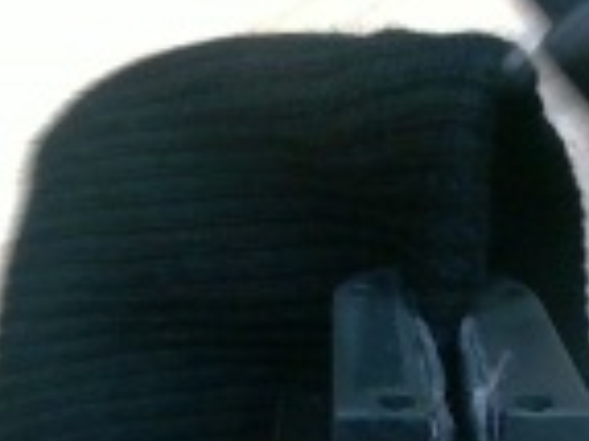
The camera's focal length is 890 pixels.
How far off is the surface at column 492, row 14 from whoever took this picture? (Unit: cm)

21.6 cm.

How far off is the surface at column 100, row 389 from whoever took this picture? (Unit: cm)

9.7 cm.

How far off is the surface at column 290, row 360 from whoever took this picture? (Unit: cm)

9.8 cm.

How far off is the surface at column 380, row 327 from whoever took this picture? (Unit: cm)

9.0 cm.

